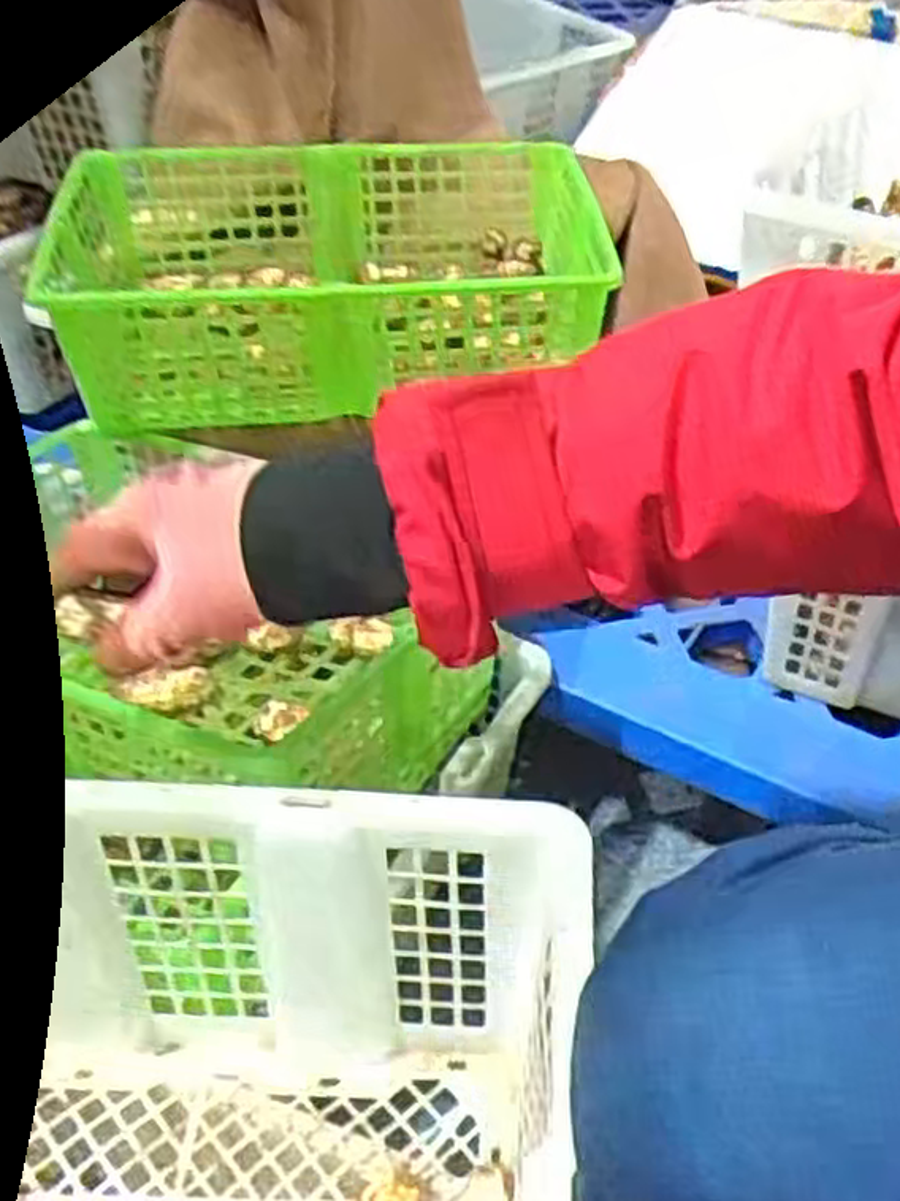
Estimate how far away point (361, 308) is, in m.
0.711
